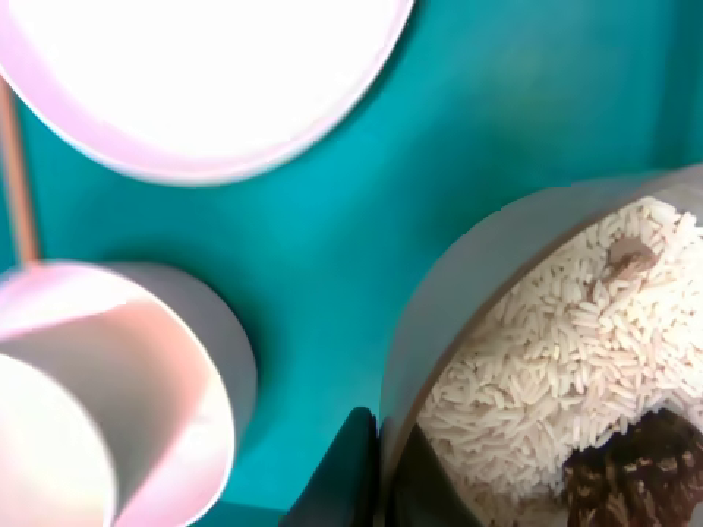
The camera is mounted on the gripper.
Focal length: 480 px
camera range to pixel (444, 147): 19.0 centimetres.
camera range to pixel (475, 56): 17.9 centimetres.
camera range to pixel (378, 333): 21.5 centimetres.
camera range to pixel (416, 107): 18.9 centimetres.
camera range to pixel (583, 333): 13.4 centimetres.
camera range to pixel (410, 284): 20.6 centimetres.
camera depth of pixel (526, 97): 17.8 centimetres.
